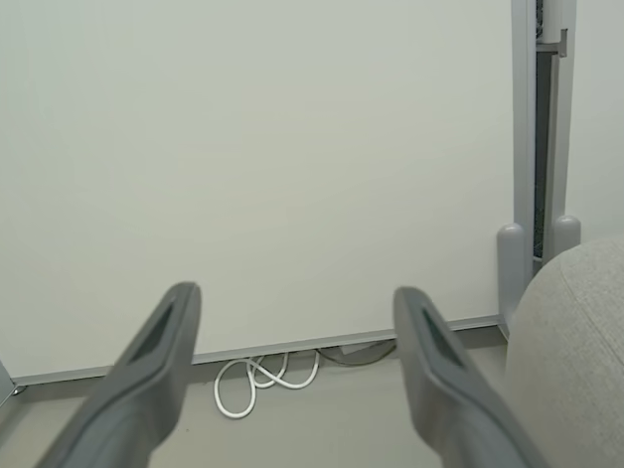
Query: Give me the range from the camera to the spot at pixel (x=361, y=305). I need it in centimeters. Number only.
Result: 81.1
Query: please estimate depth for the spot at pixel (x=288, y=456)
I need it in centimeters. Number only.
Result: 71.5
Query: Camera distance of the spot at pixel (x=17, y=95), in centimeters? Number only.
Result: 68.6
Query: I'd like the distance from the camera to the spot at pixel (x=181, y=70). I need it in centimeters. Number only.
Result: 66.6
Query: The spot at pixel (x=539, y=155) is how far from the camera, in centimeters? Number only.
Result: 70.8
